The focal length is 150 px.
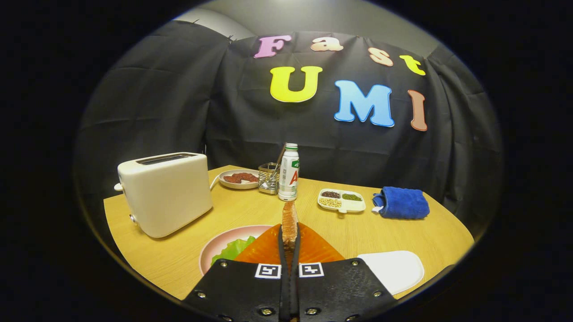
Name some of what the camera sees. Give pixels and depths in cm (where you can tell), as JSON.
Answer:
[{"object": "small wire holder", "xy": [269, 178]}, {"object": "cream toaster", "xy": [165, 192]}, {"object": "white tray", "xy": [396, 268]}, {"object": "wooden table", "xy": [403, 233], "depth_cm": 25.3}, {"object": "white bottle", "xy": [288, 172], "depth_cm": 44.2}, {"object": "folded blue towel", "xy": [402, 203], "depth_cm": 32.6}]

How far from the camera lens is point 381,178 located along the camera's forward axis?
26.18 inches

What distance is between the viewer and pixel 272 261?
7.3 cm

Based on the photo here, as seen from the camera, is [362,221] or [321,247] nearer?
[321,247]

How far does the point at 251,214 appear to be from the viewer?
1.173 feet

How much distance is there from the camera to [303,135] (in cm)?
74.8

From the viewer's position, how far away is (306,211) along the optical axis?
39.9cm

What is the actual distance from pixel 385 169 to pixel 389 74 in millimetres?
660

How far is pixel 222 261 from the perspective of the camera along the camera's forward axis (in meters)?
0.060

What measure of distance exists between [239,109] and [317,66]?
557 mm

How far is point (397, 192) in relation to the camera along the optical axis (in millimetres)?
372

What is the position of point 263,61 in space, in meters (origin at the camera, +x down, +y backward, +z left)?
(-0.752, -0.740, 0.157)

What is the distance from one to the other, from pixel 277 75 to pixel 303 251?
3.060ft

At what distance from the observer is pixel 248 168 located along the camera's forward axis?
84.5cm

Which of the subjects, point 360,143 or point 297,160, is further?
point 360,143

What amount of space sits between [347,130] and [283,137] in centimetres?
33.8

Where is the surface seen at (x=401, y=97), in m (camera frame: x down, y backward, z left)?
(-0.424, -0.557, -0.645)

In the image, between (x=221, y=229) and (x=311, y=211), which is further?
(x=311, y=211)
